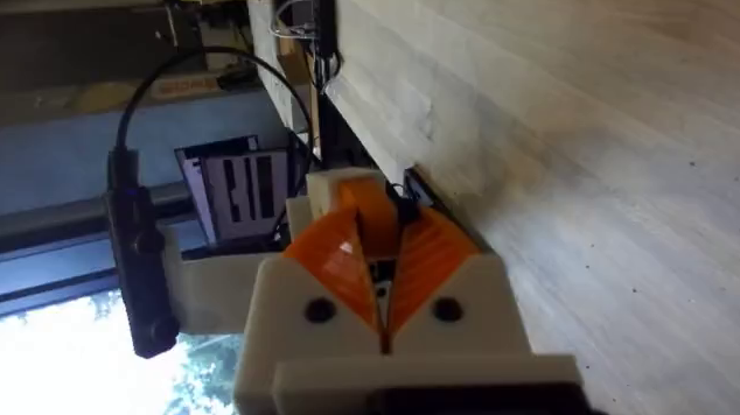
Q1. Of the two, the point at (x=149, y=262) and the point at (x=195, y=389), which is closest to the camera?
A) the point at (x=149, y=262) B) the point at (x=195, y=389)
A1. A)

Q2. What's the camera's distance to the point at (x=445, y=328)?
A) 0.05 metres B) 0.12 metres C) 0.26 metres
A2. B)

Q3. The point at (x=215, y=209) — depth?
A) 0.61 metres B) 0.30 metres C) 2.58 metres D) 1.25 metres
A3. D)

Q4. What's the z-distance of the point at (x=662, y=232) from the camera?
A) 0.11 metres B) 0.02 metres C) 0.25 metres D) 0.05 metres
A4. C)

